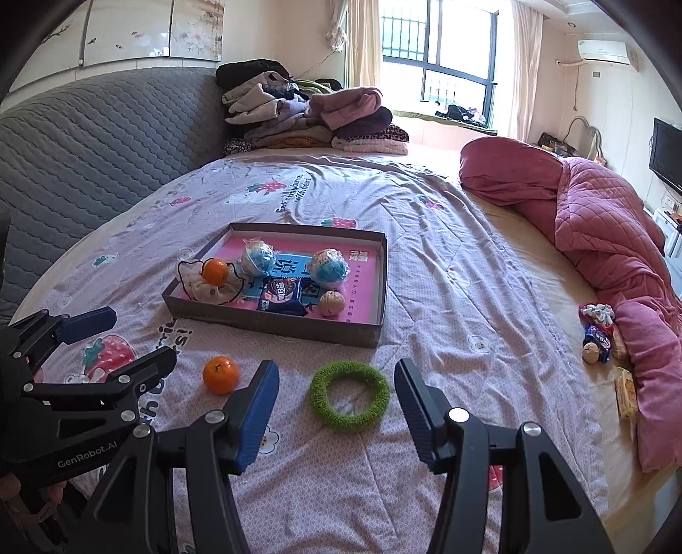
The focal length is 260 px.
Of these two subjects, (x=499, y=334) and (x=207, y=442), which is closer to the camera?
(x=207, y=442)

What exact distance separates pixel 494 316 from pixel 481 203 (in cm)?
54.3

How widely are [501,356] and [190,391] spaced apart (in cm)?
36.9

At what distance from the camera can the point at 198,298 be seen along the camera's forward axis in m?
0.312

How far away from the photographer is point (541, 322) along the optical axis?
31.6 cm

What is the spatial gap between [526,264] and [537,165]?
1.387 ft

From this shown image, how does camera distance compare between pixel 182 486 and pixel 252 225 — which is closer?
pixel 182 486

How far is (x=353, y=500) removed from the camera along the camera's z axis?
0.170m

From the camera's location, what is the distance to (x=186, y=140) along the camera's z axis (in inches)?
35.60

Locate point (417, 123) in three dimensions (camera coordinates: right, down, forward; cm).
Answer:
(83.9, -185.7, 223.4)

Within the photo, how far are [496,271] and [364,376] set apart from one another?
0.327m

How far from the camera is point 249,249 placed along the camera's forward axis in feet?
1.170

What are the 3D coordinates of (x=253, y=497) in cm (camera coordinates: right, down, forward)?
(-7.2, 17.0, 16.6)

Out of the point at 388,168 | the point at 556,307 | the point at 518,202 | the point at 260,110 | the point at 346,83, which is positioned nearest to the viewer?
the point at 556,307

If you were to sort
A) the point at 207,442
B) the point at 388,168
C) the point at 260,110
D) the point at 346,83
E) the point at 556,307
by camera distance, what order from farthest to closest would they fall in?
the point at 346,83
the point at 260,110
the point at 388,168
the point at 556,307
the point at 207,442

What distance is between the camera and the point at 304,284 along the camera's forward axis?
1.223ft

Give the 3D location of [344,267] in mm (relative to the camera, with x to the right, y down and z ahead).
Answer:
(8, -41, 349)

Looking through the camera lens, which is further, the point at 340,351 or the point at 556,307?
the point at 556,307

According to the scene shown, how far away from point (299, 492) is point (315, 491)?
0.55 inches

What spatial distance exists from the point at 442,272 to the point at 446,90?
3.456m

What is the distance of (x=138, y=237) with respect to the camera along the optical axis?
0.482 metres

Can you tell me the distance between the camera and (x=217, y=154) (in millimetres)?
1139

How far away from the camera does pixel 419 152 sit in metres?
1.228
